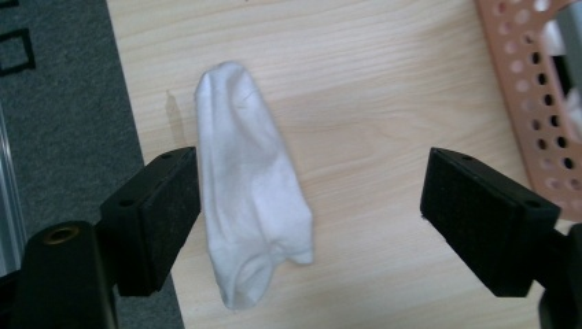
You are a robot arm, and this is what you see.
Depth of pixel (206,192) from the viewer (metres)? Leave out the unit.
0.190

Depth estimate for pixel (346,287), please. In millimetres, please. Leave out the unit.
231

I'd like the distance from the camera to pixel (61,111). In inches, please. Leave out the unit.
33.7

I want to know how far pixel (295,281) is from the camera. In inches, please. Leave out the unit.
9.0

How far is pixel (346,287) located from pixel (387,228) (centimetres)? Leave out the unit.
5.6

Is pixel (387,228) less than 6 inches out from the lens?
no

